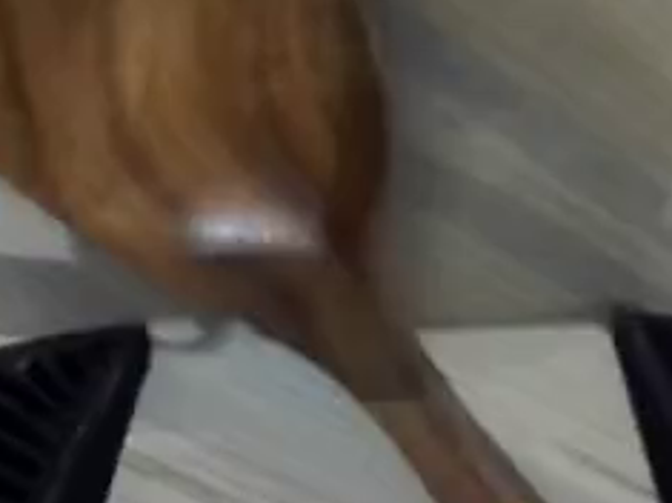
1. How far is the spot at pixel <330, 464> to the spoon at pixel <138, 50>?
approximately 10.5cm
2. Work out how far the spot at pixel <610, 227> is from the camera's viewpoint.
approximately 19.3cm
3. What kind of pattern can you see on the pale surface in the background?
It has diagonal grey and whitish streaks, a bit like marble.
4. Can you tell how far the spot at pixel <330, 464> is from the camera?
approximately 22.7cm
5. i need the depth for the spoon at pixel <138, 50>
approximately 16.4cm
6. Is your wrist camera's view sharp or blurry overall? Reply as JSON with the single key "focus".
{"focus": "blurry"}
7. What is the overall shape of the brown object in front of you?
It has a wide, rounded head that narrows into a long, thin handle.
